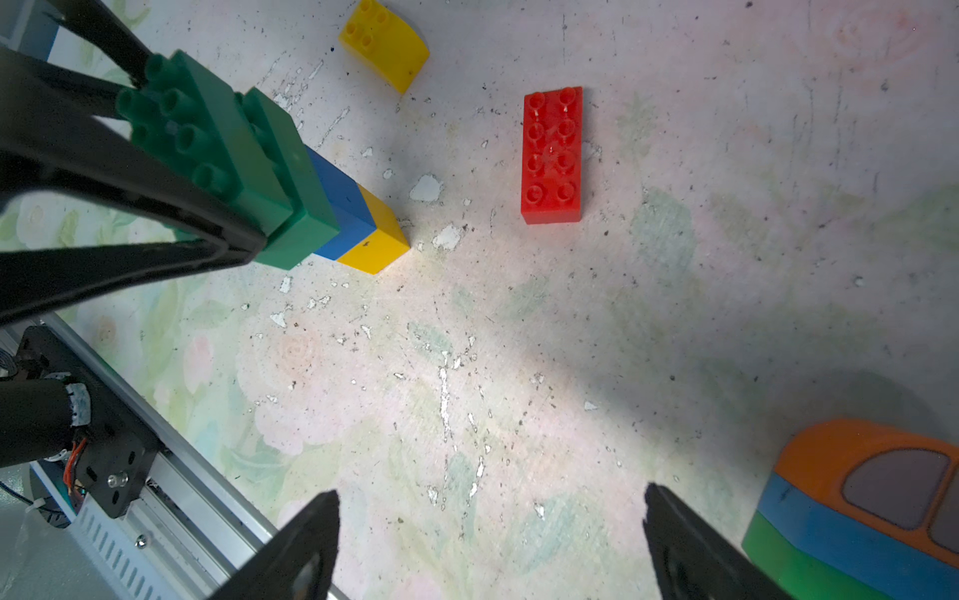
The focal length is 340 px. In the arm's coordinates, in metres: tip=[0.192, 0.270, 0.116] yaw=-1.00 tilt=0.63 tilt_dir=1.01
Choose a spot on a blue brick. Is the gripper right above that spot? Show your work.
Blue brick: pixel (347, 203)
Where the gripper would land: (539, 423)
Error right in the image ≈ -0.085 m
Error up in the image ≈ 0.106 m
Image right, in the arm's axes = (cos(yaw), sin(yaw)) = (cos(-1.00), sin(-1.00)) = (0.540, -0.841)
Image up, in the arm's axes = (-sin(yaw), cos(yaw)) = (0.841, 0.540)
Move = error right · image right + error up · image up = -0.085 · (0.540, -0.841) + 0.106 · (0.841, 0.540) = (0.043, 0.129) m
Goal = tip + move = (0.192, 0.270) + (0.043, 0.129) = (0.235, 0.399) m
Length of the move = √(0.043² + 0.129²) = 0.136 m
Lined up (within 0.02 m)? 0.136 ≥ 0.02, so no
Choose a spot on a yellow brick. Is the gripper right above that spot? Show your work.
Yellow brick: pixel (381, 40)
Where the gripper would land: (539, 423)
Error right in the image ≈ -0.095 m
Error up in the image ≈ 0.221 m
Image right, in the arm's axes = (cos(yaw), sin(yaw)) = (cos(-1.00), sin(-1.00)) = (0.540, -0.841)
Image up, in the arm's axes = (-sin(yaw), cos(yaw)) = (0.841, 0.540)
Move = error right · image right + error up · image up = -0.095 · (0.540, -0.841) + 0.221 · (0.841, 0.540) = (0.135, 0.199) m
Goal = tip + move = (0.192, 0.270) + (0.135, 0.199) = (0.327, 0.469) m
Length of the move = √(0.135² + 0.199²) = 0.240 m
Lined up (within 0.02 m)? 0.240 ≥ 0.02, so no
